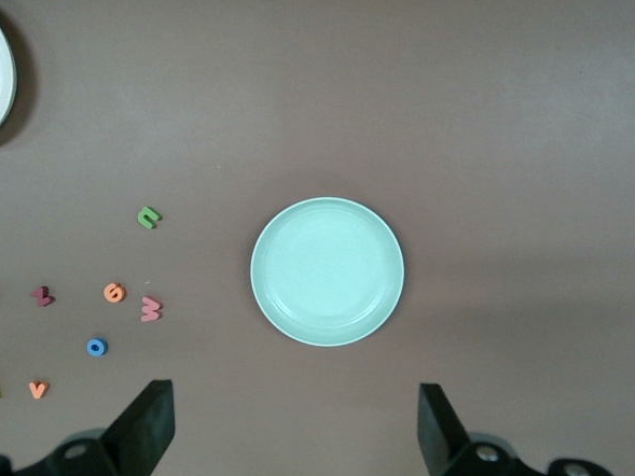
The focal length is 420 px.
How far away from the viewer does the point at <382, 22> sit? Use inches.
20.2
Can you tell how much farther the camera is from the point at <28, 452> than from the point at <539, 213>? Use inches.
4.0
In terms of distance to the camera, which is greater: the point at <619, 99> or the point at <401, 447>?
point at <401, 447>
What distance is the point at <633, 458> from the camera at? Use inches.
22.9
